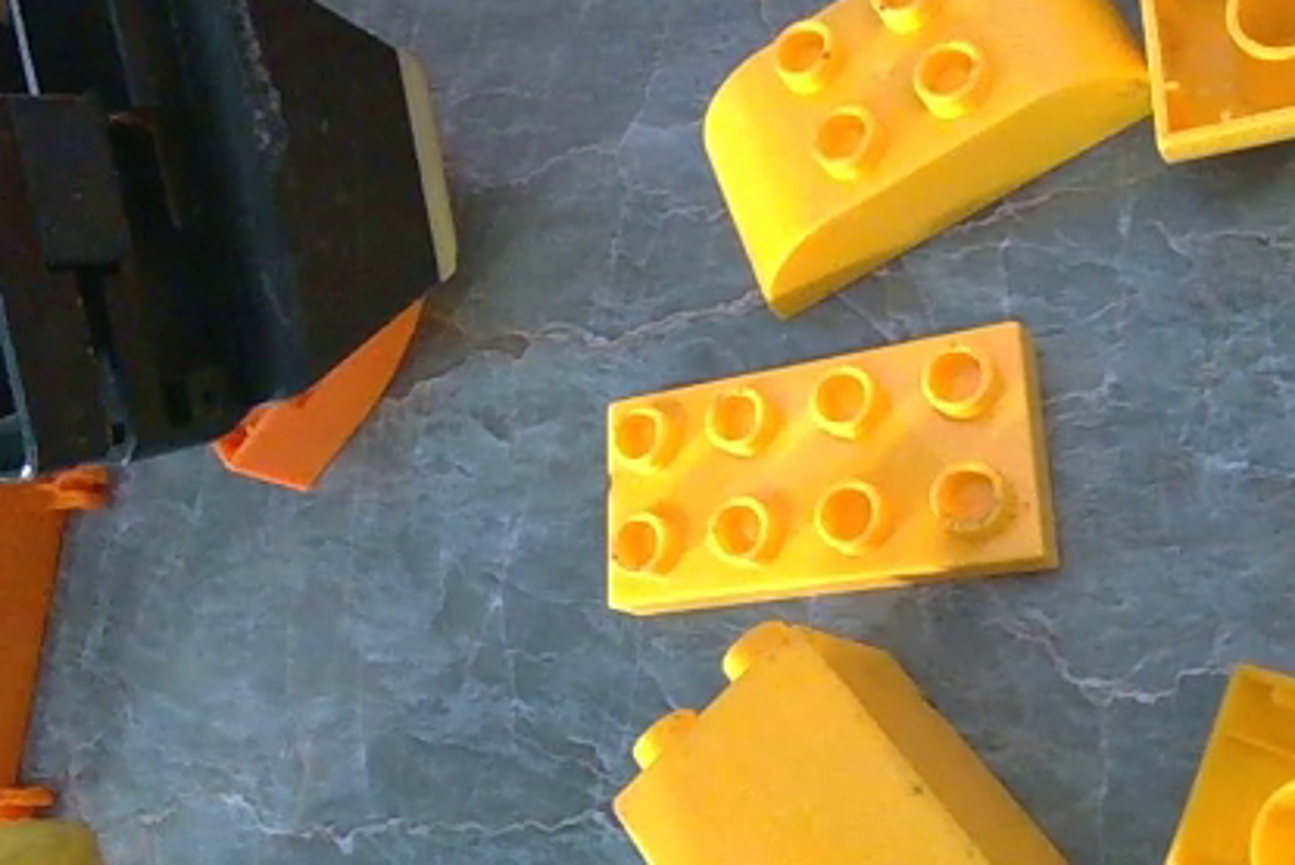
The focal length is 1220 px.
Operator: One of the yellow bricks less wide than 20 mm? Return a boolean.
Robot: false
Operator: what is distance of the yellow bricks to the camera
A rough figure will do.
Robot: 167 mm
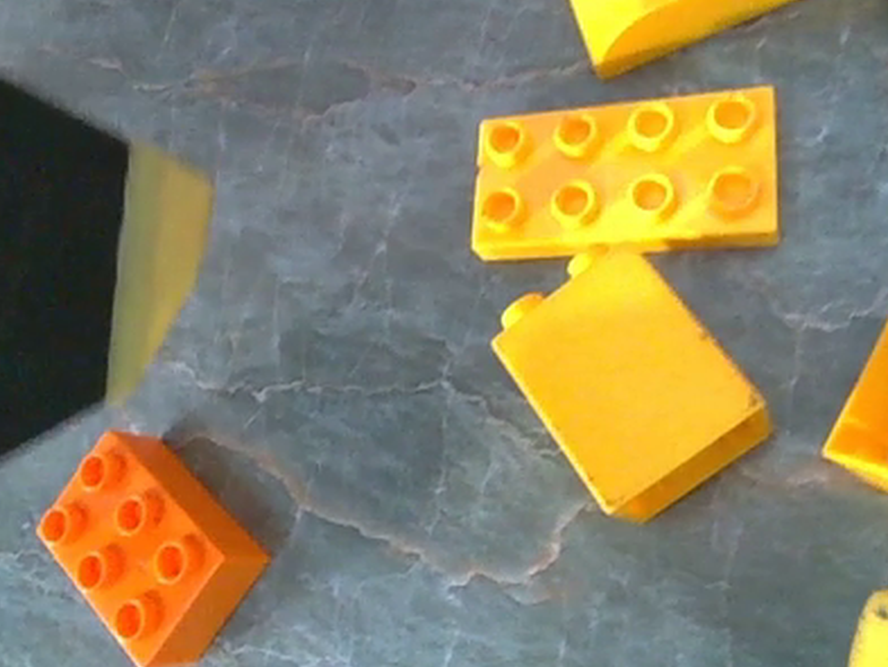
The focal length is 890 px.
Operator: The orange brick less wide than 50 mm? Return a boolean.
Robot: true
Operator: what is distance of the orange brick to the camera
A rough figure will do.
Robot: 199 mm
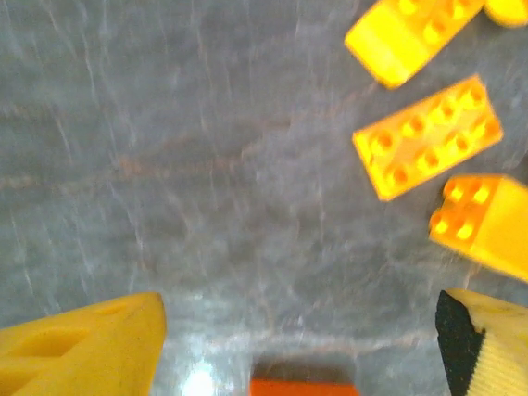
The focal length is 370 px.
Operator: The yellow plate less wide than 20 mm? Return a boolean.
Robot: false
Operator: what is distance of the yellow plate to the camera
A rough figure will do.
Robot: 160 mm
